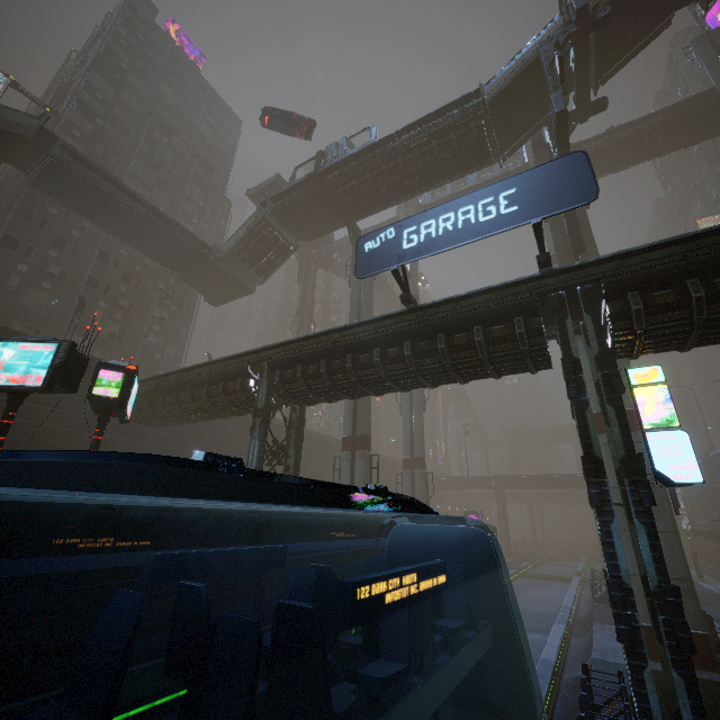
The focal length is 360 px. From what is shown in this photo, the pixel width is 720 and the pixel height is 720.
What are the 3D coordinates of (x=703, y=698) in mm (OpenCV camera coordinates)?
(10934, 10755, 11453)

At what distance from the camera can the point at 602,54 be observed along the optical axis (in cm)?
2314

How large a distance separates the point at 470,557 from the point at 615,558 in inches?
213

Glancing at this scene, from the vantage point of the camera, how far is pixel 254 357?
59.6 ft

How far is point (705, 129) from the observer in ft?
117

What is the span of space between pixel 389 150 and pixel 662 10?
18610 mm

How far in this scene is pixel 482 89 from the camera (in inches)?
885

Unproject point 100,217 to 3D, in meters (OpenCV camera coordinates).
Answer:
(-20.80, -11.41, 28.88)

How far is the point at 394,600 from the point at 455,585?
300 centimetres

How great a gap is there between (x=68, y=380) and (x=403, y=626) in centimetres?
1178

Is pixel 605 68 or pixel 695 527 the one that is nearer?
pixel 605 68

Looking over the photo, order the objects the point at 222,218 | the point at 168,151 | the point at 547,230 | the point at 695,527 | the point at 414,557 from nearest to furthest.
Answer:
the point at 414,557, the point at 547,230, the point at 168,151, the point at 222,218, the point at 695,527

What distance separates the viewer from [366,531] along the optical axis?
17.0 m

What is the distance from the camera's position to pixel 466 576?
625 centimetres

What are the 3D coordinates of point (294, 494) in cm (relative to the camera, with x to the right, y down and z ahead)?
(-60, 122, 327)

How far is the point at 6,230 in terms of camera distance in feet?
92.5

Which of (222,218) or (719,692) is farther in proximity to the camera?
(222,218)

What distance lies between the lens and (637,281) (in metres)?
10.5

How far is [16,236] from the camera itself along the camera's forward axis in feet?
94.3

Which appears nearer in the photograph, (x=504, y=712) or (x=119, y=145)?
(x=504, y=712)

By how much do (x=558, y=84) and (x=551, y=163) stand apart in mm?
14048

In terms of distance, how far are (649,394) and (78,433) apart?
27.7 m

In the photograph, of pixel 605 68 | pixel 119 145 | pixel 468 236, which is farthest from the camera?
pixel 119 145
